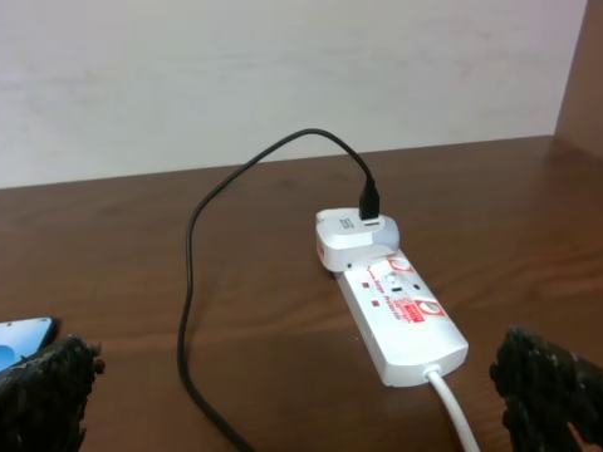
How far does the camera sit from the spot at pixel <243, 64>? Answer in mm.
Around 538 mm.
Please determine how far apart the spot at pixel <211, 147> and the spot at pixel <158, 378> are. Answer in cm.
Estimated: 37.3 cm.
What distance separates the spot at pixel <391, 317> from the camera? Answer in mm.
It's about 306 mm away.
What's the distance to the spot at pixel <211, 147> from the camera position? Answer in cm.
Depth: 58.7 cm.
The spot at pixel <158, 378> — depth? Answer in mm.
Close to 290 mm.
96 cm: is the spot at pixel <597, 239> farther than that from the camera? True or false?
false
